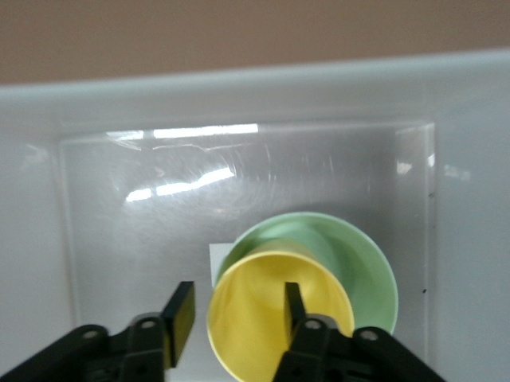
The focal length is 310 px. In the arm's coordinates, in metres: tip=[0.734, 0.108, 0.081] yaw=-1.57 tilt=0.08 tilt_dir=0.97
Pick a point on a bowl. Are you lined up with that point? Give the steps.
Bowl: at (362, 263)
Where the gripper would land: (247, 280)
Error right in the picture ≈ 0.082 m
Error up in the picture ≈ 0.009 m
Picture right, in the arm's axes = (cos(yaw), sin(yaw)) = (cos(-1.57), sin(-1.57)) = (0.001, -1.000)
Picture up, in the arm's axes = (-sin(yaw), cos(yaw)) = (1.000, 0.001)
Move = error right × picture right + error up × picture up = 0.082 × (0.001, -1.000) + 0.009 × (1.000, 0.001) = (0.009, -0.082) m
Goal = tip + move = (0.734, 0.108) + (0.009, -0.082) = (0.743, 0.026) m
Length of the move = √(0.009² + (-0.082)²) = 0.082 m
Lined up (within 0.02 m)? 0.082 ≥ 0.02, so no
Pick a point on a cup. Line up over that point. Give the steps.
Cup: at (255, 326)
Where the gripper would land: (247, 280)
Error right in the picture ≈ 0.007 m
Error up in the picture ≈ -0.023 m
Picture right, in the arm's axes = (cos(yaw), sin(yaw)) = (cos(-1.57), sin(-1.57)) = (0.001, -1.000)
Picture up, in the arm's axes = (-sin(yaw), cos(yaw)) = (1.000, 0.001)
Move = error right × picture right + error up × picture up = 0.007 × (0.001, -1.000) + (-0.023) × (1.000, 0.001) = (-0.023, -0.007) m
Goal = tip + move = (0.734, 0.108) + (-0.023, -0.007) = (0.711, 0.101) m
Length of the move = √((-0.023)² + (-0.007)²) = 0.024 m
Already lined up (within 0.02 m)? 0.024 ≥ 0.02, so no
